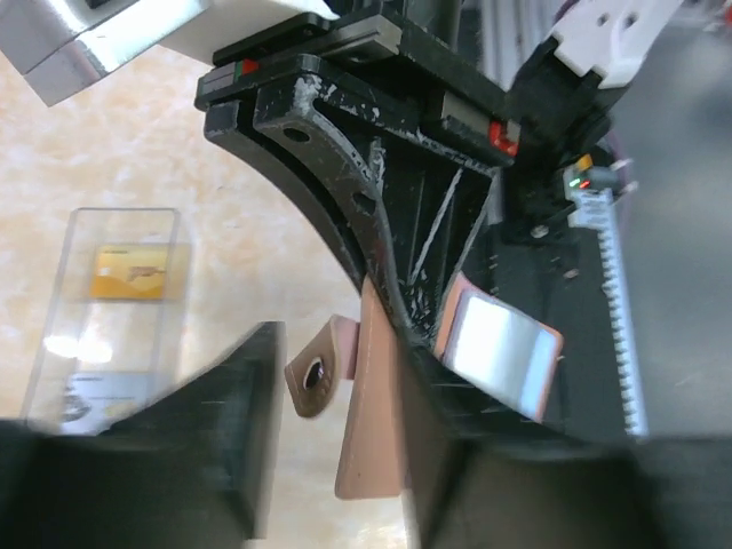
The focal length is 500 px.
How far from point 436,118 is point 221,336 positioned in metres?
0.35

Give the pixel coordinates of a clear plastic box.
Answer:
[69,263]

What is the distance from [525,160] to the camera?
509 mm

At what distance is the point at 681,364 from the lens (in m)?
0.47

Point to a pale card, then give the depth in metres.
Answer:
(97, 395), 0.418 metres

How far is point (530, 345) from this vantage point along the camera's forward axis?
9.60 inches

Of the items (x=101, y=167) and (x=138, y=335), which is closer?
(x=138, y=335)

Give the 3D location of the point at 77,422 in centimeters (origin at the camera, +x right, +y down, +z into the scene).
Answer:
(-24.9, 12.8, 40.8)

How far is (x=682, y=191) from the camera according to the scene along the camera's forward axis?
0.56 m

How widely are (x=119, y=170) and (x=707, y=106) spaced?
68.6cm

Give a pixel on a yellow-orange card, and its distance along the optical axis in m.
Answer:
(128,275), 0.468 m

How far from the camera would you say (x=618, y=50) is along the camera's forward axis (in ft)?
1.27

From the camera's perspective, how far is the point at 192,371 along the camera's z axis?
1.427 feet

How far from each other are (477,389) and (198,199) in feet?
1.55

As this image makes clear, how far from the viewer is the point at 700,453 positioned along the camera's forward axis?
0.03 meters

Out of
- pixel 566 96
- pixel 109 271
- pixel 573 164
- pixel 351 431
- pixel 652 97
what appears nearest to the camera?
pixel 351 431

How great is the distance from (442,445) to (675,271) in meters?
0.53

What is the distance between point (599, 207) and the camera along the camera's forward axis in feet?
1.77

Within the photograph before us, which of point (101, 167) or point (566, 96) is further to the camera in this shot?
point (101, 167)

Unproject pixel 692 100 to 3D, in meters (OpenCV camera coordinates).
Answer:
(0.391, -0.210, 0.615)
